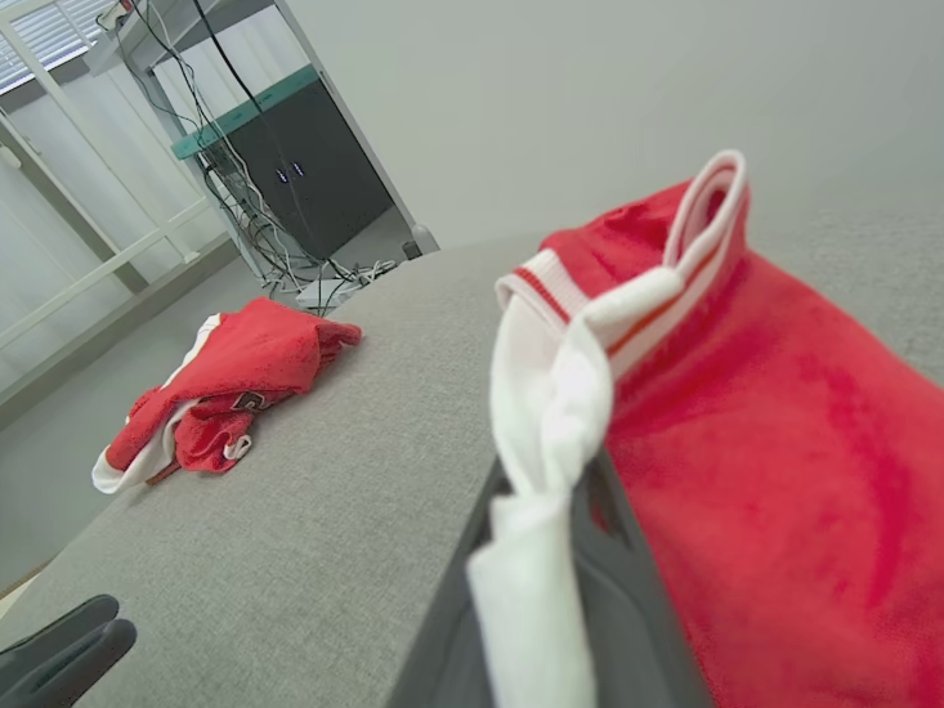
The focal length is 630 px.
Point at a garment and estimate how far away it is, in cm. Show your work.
Location: (262, 350)
Edge pixels: (126, 487), (301, 312)
Apparent size = √((301 − 126)² + (487 − 312)²) = 247 px
True size ≈ 15.7 cm
Distance from the camera = focal length × true size / apparent size = 630 × 15.7 / 247 = 40.0 cm
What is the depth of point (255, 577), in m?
0.272
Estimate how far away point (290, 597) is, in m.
0.253
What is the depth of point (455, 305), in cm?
43.2
